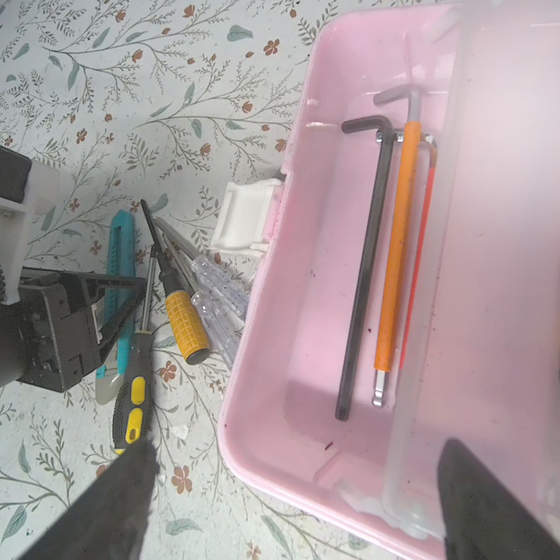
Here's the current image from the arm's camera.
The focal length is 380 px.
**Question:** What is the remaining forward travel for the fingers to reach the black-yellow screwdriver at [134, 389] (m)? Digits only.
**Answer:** 0.153

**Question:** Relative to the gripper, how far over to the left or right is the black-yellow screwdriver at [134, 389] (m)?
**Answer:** left 0.122

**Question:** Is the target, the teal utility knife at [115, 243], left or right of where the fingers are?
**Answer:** left

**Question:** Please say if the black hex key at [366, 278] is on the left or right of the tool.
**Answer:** right

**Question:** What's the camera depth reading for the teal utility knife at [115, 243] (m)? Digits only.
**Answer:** 0.346

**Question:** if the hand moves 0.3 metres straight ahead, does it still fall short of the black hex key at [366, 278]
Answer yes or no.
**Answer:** no

